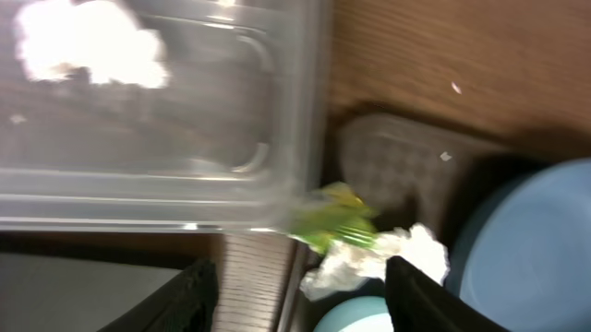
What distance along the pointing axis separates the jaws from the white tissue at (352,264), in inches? About 4.0 in along the axis.
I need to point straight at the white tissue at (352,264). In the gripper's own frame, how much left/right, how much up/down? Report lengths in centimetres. It's 4.2 cm to the right and 9.6 cm down.
